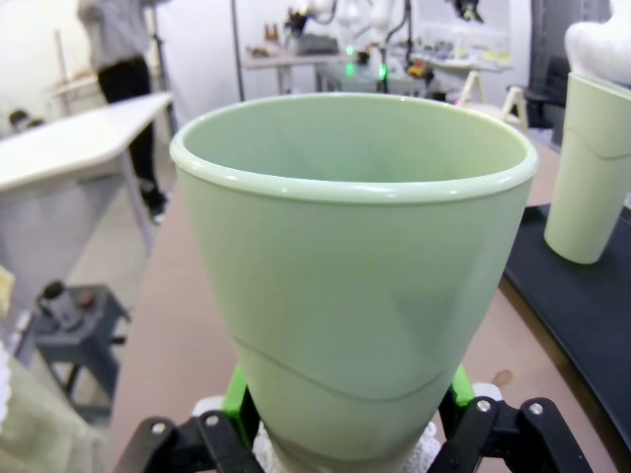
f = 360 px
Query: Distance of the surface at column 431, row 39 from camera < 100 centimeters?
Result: No
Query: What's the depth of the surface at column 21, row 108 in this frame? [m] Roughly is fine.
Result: 2.59 meters
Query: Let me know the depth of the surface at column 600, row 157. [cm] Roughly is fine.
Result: 21 centimeters
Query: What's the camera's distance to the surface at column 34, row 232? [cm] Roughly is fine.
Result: 203 centimeters
